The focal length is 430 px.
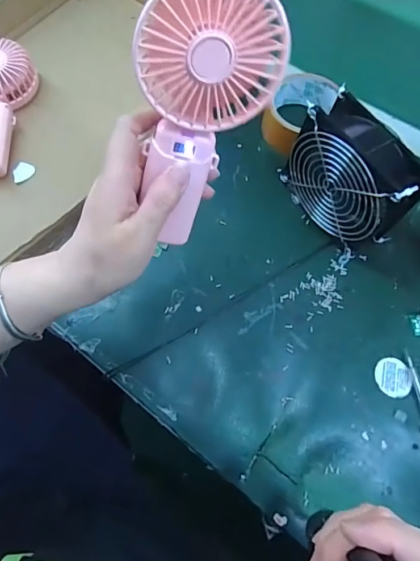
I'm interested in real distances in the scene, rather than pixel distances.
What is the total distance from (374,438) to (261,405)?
0.101m

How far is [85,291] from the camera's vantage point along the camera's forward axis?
295 millimetres

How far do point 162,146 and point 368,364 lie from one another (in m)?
0.288

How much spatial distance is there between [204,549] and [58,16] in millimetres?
681

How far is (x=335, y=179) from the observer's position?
414 mm

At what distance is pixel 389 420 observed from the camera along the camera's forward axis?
41.6 cm

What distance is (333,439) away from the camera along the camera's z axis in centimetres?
40.7

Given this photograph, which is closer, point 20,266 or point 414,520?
point 20,266

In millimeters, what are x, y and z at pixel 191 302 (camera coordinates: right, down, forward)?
(-21, 21, 438)

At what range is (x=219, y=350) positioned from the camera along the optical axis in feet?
1.391

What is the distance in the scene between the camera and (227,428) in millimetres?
403

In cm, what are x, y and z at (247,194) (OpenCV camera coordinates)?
(4.0, -10.0, 48.4)

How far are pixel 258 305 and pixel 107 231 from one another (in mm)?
212

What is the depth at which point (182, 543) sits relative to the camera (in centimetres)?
45.5

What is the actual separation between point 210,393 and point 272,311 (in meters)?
0.101

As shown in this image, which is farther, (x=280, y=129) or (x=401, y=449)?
(x=280, y=129)

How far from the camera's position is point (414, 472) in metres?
0.407

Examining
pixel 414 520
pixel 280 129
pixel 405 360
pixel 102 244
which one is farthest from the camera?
pixel 280 129

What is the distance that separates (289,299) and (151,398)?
0.168 metres

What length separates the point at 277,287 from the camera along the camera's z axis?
17.77 inches

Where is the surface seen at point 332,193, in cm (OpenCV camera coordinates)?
(11.8, -8.7, 42.6)

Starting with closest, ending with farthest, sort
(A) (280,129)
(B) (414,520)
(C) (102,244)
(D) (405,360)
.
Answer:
(C) (102,244)
(B) (414,520)
(D) (405,360)
(A) (280,129)
